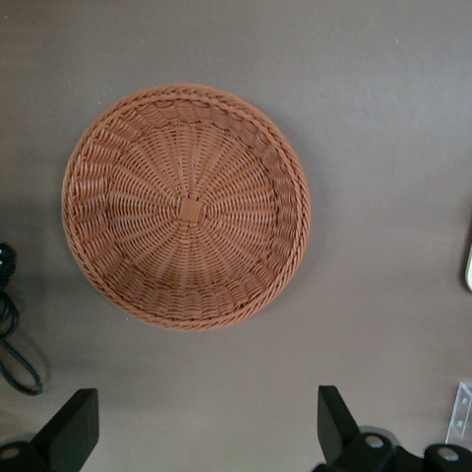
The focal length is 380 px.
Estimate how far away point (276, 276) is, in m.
0.474
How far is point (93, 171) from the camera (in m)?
0.452
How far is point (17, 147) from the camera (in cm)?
47.7
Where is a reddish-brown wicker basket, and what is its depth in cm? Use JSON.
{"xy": [187, 206], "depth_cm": 48.7}
